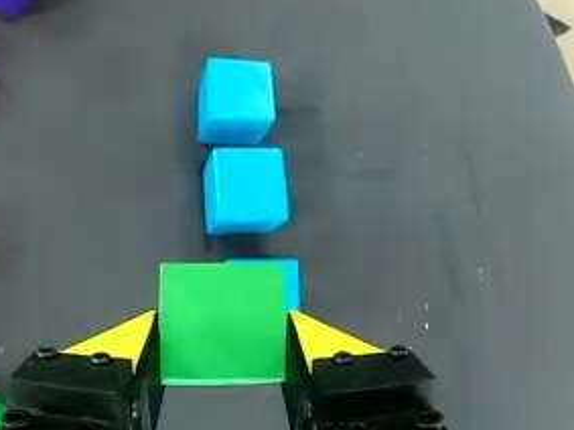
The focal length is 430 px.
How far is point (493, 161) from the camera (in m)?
0.244
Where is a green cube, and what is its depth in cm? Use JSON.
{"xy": [222, 313], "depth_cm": 9.4}
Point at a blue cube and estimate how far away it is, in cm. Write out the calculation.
Location: (246, 181)
Opposite edges: (244, 149), (248, 232)
Apparent span = sqrt((248 - 244)^2 + (232 - 149)^2) = 83 px
Actual span: about 3.4 cm
Depth = focal length * actual span / apparent span = 430 * 3.4 / 83 = 17.6 cm
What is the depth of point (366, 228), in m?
0.208
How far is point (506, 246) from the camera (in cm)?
22.3
